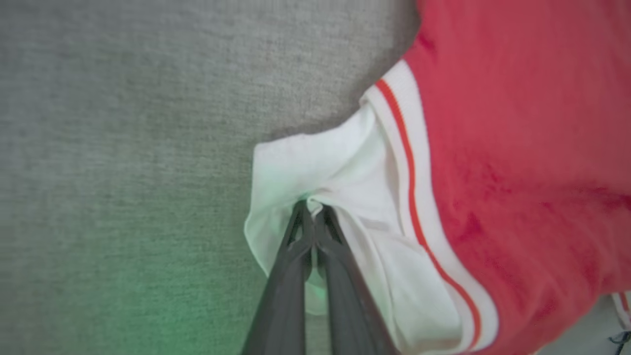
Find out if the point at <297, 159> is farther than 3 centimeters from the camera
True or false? true
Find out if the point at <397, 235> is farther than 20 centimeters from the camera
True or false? false
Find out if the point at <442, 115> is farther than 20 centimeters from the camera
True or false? false
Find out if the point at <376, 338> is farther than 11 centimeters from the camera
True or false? false
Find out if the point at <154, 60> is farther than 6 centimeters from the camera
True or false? true
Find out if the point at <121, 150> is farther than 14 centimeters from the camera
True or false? false
